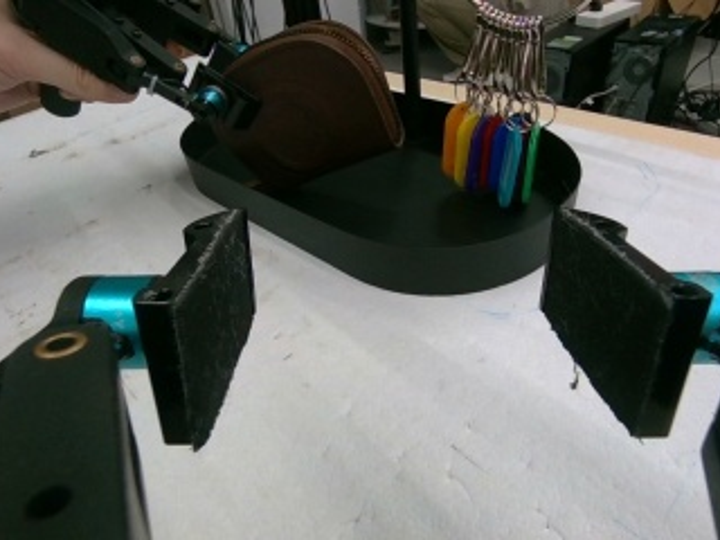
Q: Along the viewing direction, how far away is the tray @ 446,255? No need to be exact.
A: Approx. 222 millimetres
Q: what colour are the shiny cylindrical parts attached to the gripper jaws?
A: they're a bright metallic teal blue.
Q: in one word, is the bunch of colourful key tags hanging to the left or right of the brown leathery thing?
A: right
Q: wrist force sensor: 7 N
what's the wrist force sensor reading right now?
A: 7 N
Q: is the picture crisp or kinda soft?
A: it's a bit soft and grainy, especially in the background.
